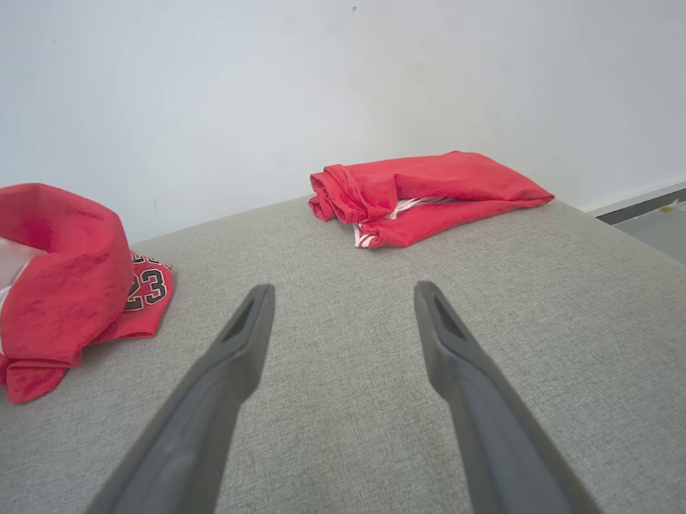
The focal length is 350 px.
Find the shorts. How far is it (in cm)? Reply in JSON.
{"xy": [28, 285], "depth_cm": 21.8}
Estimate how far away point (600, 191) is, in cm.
77.4
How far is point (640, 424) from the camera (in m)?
0.164
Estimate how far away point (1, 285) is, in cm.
22.5
